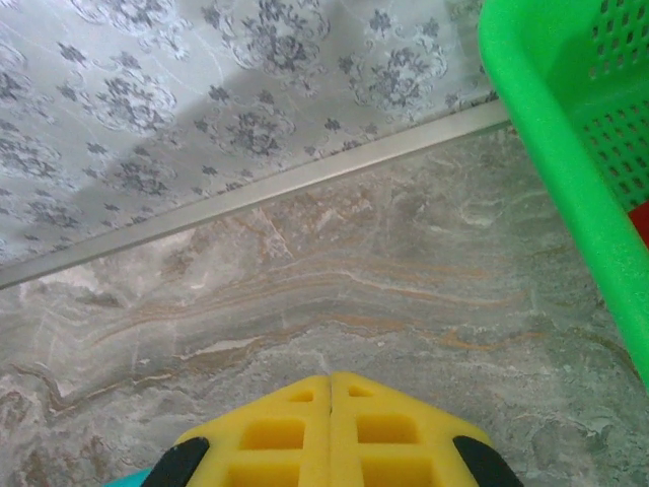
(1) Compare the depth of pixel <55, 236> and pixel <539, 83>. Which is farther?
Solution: pixel <55, 236>
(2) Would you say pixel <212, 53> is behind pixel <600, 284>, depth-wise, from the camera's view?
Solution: Yep
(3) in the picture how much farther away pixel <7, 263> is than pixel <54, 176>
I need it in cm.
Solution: 12.1
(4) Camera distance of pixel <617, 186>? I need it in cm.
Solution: 20.6
